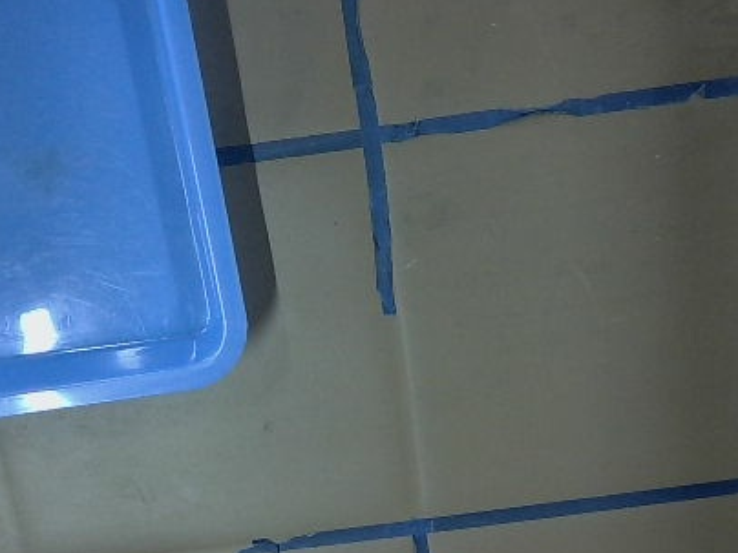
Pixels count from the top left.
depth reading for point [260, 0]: 18 inches
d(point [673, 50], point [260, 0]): 9 inches
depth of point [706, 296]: 19 inches
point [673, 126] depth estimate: 18 inches
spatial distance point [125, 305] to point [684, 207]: 13 inches
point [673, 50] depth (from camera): 18 inches
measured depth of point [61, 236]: 19 inches
